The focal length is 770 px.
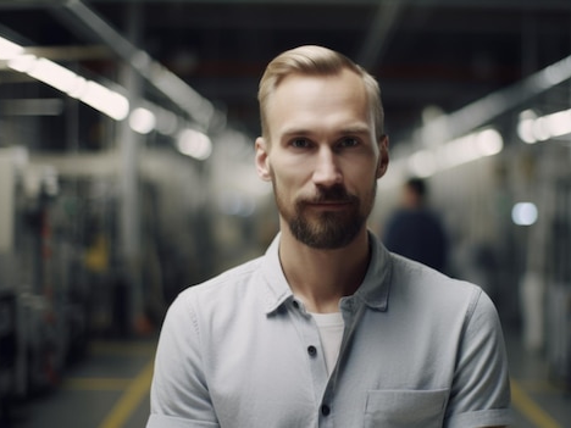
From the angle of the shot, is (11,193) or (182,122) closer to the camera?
(11,193)

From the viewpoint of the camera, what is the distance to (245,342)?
5.03 ft

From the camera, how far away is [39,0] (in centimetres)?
496

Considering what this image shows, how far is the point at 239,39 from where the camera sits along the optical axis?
13.3 metres

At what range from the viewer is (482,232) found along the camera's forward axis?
35.7 feet

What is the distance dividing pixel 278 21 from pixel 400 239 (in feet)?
19.2

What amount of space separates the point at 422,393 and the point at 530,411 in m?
4.37

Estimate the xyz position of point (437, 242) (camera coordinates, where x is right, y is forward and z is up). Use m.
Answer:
(1.13, 5.72, -0.21)

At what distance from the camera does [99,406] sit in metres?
5.70

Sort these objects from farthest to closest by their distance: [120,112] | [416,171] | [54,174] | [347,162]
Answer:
[416,171] > [120,112] > [54,174] > [347,162]

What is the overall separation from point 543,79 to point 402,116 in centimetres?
1151

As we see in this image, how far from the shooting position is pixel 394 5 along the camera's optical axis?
725 cm

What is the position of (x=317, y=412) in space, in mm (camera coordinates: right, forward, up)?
(62, 1472, -379)

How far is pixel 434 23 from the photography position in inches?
432

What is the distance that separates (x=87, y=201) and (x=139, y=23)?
2.00 meters

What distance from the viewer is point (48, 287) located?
249 inches

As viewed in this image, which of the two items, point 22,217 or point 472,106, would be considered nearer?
point 22,217

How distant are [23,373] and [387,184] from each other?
57.4ft

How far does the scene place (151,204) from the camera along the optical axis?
961 cm

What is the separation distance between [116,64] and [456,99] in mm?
8143

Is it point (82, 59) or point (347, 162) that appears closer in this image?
point (347, 162)

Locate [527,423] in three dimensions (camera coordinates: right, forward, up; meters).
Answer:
(1.62, 5.11, -1.40)

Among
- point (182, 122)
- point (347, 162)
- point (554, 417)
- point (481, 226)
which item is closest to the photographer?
point (347, 162)
